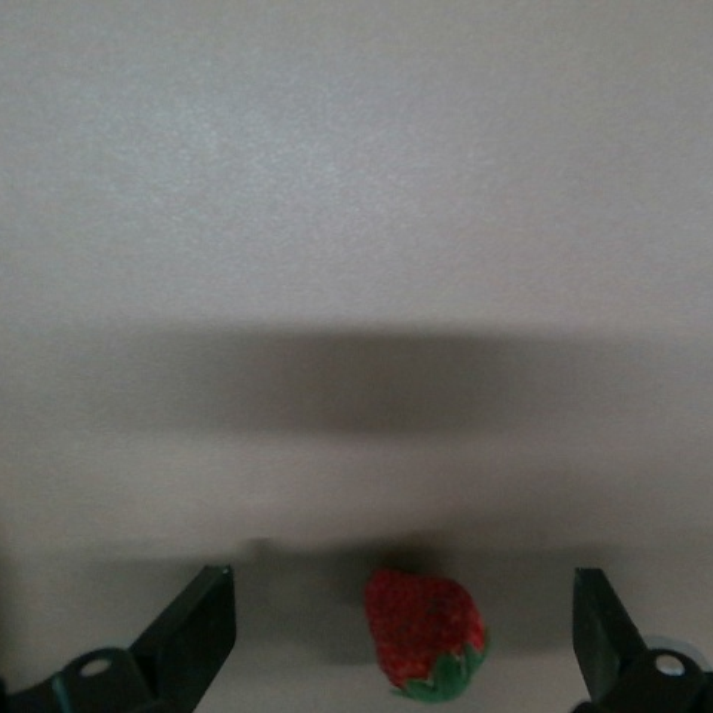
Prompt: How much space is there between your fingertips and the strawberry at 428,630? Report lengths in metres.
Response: 0.017 m

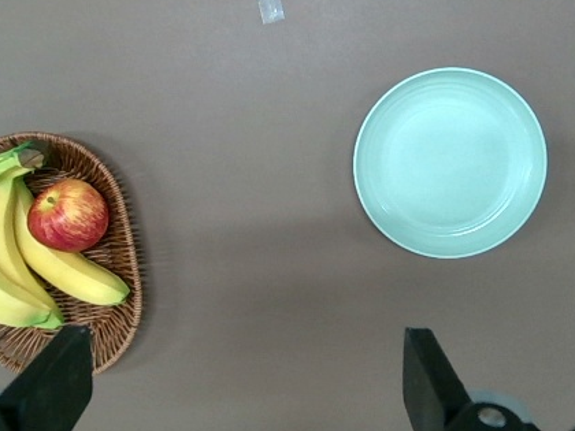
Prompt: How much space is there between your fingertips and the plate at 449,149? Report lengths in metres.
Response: 0.442 m

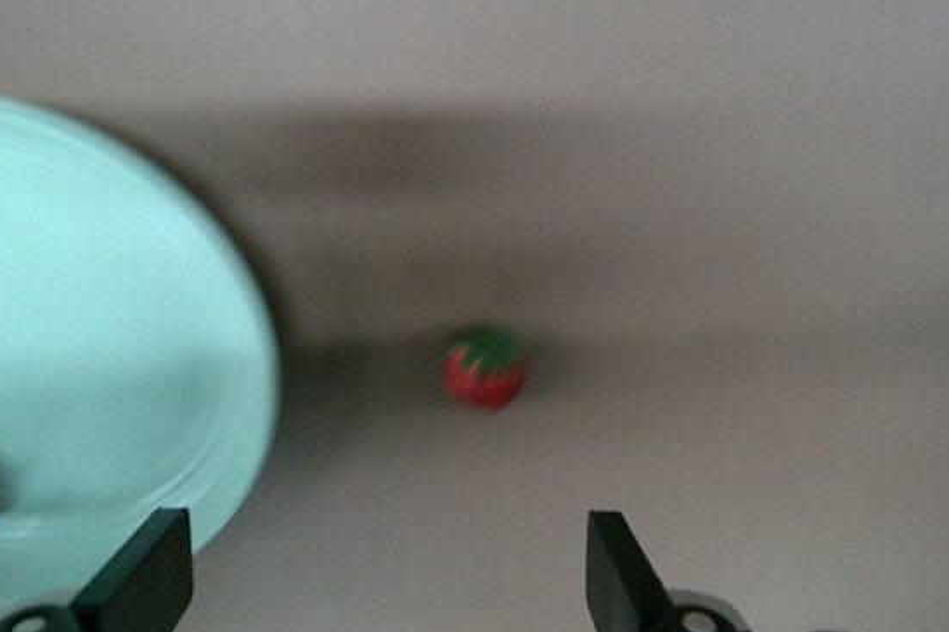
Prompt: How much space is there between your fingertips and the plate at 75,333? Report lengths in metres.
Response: 0.157 m

